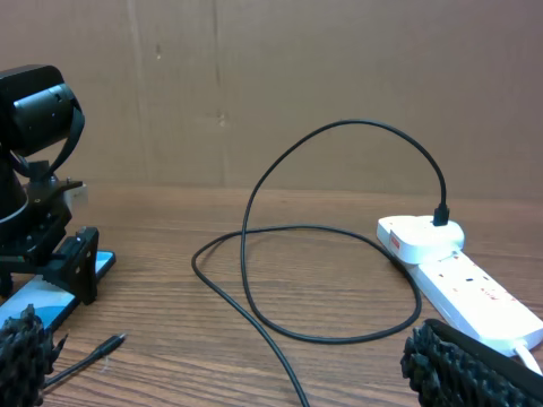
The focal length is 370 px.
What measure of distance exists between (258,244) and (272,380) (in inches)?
8.01

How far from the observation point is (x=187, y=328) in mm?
344

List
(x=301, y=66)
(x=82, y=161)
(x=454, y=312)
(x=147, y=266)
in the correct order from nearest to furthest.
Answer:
1. (x=454, y=312)
2. (x=147, y=266)
3. (x=301, y=66)
4. (x=82, y=161)

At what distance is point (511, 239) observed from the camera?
49.0cm

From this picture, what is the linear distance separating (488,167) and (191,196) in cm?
46.8

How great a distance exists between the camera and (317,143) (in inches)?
23.84

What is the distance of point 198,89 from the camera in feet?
1.94

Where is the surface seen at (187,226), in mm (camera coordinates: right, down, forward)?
(-122, 33, 522)

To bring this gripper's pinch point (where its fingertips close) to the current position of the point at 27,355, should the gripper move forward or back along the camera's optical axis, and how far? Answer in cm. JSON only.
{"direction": "back", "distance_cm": 1.7}

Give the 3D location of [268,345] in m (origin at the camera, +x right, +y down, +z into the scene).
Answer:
(-0.003, 0.127, 0.329)

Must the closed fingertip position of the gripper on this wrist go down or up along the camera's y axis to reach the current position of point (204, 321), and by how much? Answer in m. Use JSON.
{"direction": "down", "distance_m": 0.080}

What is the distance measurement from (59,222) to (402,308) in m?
0.34

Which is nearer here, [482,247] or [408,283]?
[408,283]

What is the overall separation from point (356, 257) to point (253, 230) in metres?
0.14

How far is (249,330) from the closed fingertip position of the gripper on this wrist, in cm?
26.2

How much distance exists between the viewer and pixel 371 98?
568 mm

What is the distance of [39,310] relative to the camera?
34.7 centimetres

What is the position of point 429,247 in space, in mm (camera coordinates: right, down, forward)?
(158, 44, 385)

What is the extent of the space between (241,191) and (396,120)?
0.882 ft

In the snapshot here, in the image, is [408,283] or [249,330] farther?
[408,283]

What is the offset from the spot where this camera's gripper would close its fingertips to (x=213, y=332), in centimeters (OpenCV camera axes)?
(-4.6, 8.7, 24.6)

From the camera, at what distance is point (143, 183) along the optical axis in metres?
0.67

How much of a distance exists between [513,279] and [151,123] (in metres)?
0.56

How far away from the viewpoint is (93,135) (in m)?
0.65

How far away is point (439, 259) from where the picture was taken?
390 mm

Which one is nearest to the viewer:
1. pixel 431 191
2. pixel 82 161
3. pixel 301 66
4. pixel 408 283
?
pixel 408 283

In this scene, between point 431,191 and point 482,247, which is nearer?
point 482,247
